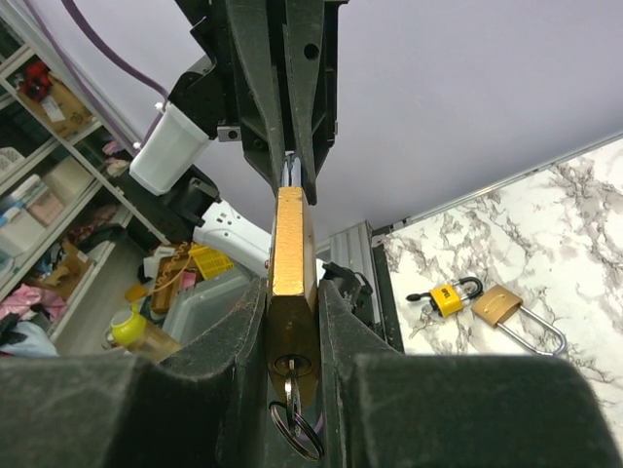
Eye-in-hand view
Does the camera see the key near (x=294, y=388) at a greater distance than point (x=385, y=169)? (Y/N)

N.

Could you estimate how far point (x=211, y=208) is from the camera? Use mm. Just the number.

547

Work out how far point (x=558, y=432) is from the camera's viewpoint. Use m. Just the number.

0.030

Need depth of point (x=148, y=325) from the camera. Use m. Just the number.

0.779

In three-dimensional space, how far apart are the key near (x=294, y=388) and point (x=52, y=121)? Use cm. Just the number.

250.8

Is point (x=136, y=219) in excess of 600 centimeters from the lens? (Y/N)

N.

